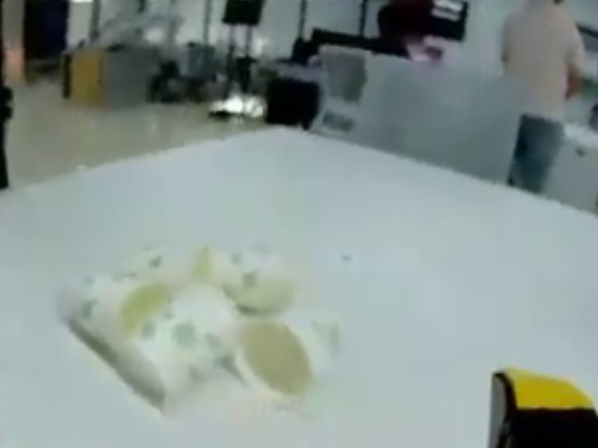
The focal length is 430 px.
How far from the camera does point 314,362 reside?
296 millimetres

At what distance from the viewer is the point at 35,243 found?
0.466m

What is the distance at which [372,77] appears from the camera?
116.0 centimetres

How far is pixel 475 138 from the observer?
1026 mm

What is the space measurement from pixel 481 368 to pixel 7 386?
0.421m

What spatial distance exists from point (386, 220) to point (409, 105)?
0.553 m

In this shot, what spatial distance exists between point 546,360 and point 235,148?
2.596ft

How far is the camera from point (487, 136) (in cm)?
100.7

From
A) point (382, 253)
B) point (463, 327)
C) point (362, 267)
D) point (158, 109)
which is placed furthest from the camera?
point (158, 109)

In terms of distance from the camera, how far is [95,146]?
3.595 metres

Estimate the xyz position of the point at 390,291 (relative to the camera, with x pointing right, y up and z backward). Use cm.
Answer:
(10.9, -8.0, -49.3)

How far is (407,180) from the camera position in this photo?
0.920m

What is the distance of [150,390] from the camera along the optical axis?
0.290 meters

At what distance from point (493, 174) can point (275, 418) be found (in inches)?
35.61

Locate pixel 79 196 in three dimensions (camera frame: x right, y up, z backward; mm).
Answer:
(-344, 39, -614)

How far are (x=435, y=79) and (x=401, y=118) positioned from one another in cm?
14.4

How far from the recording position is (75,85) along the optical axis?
485.1 centimetres

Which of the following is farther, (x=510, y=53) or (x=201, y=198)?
(x=510, y=53)

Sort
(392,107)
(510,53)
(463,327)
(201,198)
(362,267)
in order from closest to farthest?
(463,327), (362,267), (201,198), (392,107), (510,53)

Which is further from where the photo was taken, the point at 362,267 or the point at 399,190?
the point at 399,190

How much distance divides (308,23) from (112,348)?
19.076ft

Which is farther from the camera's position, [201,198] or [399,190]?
[399,190]

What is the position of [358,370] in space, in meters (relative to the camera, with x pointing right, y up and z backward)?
(0.055, -0.130, -0.366)
